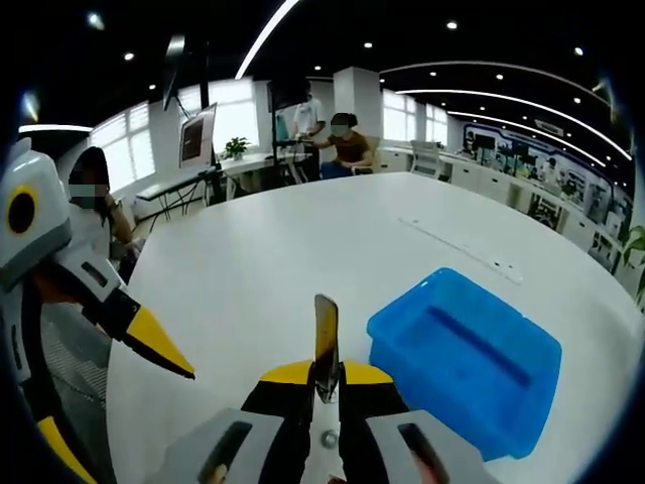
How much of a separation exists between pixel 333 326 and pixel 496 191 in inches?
97.18

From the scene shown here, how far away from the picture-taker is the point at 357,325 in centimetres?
21.4

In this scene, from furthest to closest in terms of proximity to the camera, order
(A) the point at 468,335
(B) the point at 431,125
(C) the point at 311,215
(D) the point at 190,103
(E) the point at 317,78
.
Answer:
(B) the point at 431,125 > (E) the point at 317,78 > (D) the point at 190,103 > (C) the point at 311,215 > (A) the point at 468,335

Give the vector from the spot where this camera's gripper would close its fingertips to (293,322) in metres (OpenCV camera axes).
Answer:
(-0.038, 0.008, 0.096)

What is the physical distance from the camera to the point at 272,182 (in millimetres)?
2052

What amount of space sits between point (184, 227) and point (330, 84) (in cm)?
444.7

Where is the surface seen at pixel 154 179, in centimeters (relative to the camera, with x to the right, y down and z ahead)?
(-309.1, -140.4, 273.6)

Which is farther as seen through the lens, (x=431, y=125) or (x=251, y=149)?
(x=431, y=125)

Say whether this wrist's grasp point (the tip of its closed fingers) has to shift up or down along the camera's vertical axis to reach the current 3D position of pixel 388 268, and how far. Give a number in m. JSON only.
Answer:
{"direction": "up", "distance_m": 0.045}

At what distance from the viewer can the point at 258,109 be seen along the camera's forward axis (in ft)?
10.101

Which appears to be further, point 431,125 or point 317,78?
point 431,125

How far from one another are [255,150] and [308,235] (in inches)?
150.39

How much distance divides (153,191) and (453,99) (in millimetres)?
5924

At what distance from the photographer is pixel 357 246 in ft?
1.157

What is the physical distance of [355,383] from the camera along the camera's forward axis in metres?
0.077

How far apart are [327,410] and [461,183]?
2604mm

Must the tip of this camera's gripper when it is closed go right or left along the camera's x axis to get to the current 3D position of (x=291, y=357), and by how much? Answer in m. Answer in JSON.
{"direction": "left", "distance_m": 0.036}

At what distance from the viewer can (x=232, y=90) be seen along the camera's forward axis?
103.64 inches

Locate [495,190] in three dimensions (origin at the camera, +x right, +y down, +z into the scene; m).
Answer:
(1.791, -0.711, 1.626)

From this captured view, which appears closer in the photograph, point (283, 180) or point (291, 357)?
point (291, 357)

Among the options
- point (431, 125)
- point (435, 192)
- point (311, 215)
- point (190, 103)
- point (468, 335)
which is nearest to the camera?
point (468, 335)

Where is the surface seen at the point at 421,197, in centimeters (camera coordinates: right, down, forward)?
(30.2, -18.9, 60.0)

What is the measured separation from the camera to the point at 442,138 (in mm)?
4717

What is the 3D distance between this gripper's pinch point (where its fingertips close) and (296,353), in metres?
0.076

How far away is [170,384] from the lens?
0.141 meters

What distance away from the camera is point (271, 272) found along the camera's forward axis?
298 mm

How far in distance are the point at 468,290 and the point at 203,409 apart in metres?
0.278
